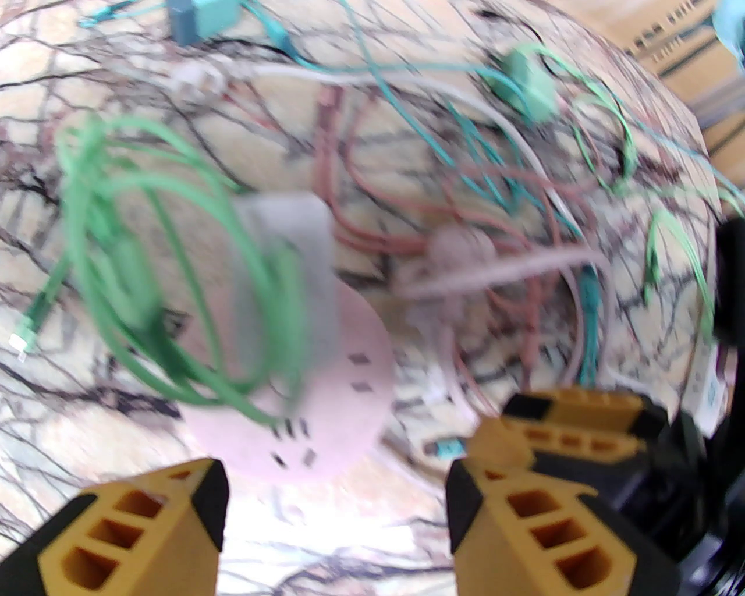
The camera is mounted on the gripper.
**Question:** Relative to my fingertips, how far to the side is the pink socket at <343, 401>?
**Answer:** 0.9 cm right.

**Question:** How much more must the gripper move forward for its fingers to be level with the pink socket at <343, 401>?
**Answer:** 6.5 cm.

